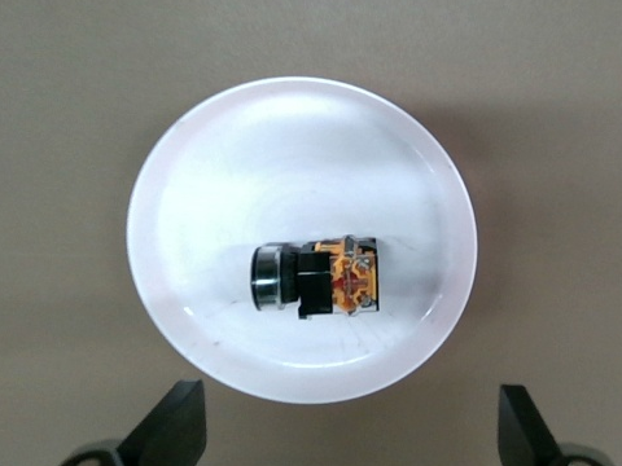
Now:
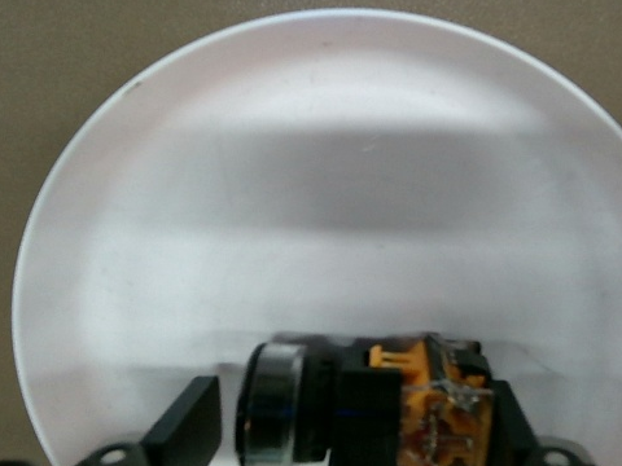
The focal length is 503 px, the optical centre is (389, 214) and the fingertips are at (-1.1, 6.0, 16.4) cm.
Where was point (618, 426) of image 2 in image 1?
[450, 275]
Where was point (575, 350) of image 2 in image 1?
[424, 236]
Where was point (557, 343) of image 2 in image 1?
[414, 234]
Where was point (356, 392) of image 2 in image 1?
[307, 263]
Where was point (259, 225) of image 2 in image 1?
[249, 186]
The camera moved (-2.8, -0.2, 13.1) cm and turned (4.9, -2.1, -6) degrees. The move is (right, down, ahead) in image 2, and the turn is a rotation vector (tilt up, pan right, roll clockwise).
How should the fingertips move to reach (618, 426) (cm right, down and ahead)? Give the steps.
In image 1: (450, 275)
Lens distortion: small
With the camera's turn undone = (450, 275) rotated by (-4.9, 2.1, 6) degrees = (461, 327)
Disparity in x = 461 - 618 = -157 px
Pixels from centre = 461 - 389 = 72 px
Depth = (focal length · move right - pixels from centre · move ahead) / disparity = (503 · (-2.8) - 72 · 13.1) / (-157) = (-1408.4 - 943.2) / (-157) = -2351.6 / (-157) = 15.0 cm
Right of the camera = (x - centre x) · depth / focal length = (618 - 389) · 15.0 / 503 = 6.8 cm
Down from the camera = (y - centre y) · depth / focal length = (426 - 214) · 15.0 / 503 = 6.3 cm
Offset = (right, down, depth) - fingertips = (6.8, 6.3, 15.0) - (-1.1, 6.0, 16.4) = (7.9, 0.3, -1.4) cm
Between the fingers? no
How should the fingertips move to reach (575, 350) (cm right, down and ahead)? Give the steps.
In image 1: (424, 236)
Lens distortion: small
With the camera's turn undone = (424, 236) rotated by (-4.9, 2.1, 6) degrees = (438, 284)
Disparity in x = 438 - 575 = -137 px
Pixels from centre = 438 - 389 = 49 px
Depth = (focal length · move right - pixels from centre · move ahead) / disparity = (503 · (-2.8) - 49 · 13.1) / (-137) = (-1408.4 - 641.9) / (-137) = -2050.3 / (-137) = 15.0 cm
Right of the camera = (x - centre x) · depth / focal length = (575 - 389) · 15.0 / 503 = 5.5 cm
Down from the camera = (y - centre y) · depth / focal length = (350 - 214) · 15.0 / 503 = 4.1 cm
Offset = (right, down, depth) - fingertips = (5.5, 4.1, 15.0) - (-1.1, 6.0, 16.4) = (6.6, -1.9, -1.4) cm
Between the fingers? no
